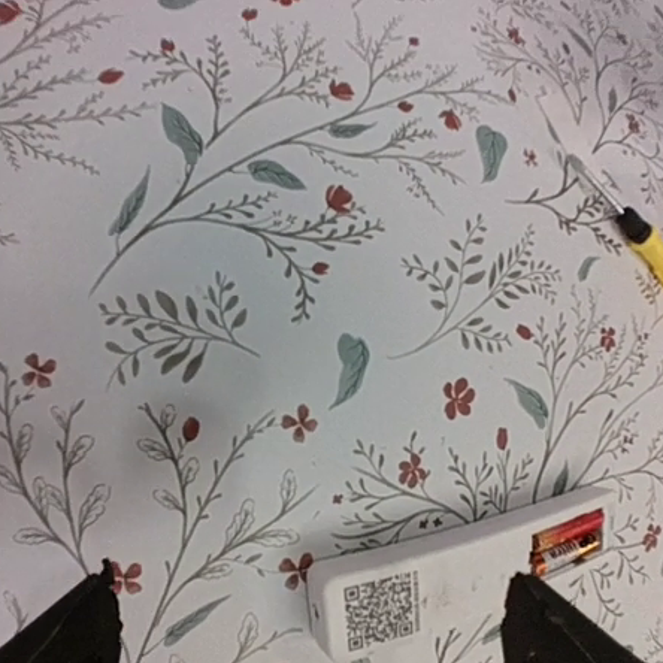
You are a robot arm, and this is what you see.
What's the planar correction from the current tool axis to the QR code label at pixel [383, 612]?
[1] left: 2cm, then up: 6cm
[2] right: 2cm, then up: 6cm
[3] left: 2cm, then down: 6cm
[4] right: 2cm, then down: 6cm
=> 4
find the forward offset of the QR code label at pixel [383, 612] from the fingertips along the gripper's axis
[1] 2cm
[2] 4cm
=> 2
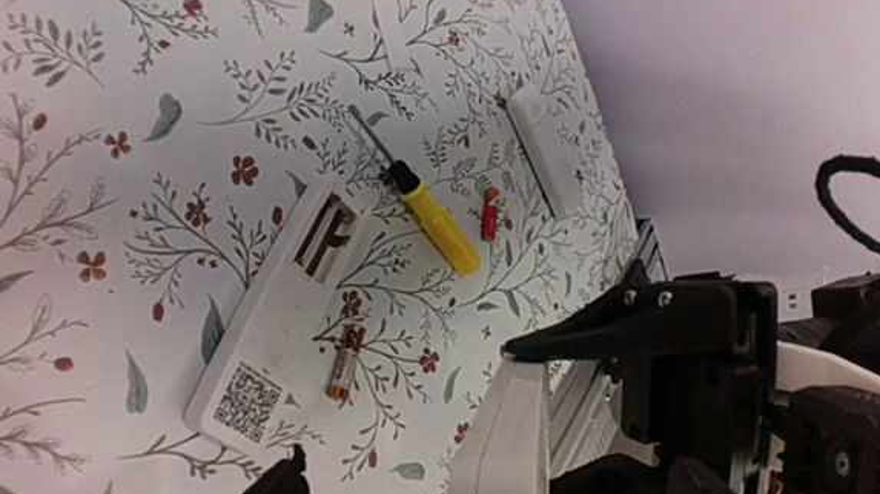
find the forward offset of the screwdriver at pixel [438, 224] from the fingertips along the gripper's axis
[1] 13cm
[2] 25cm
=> 2
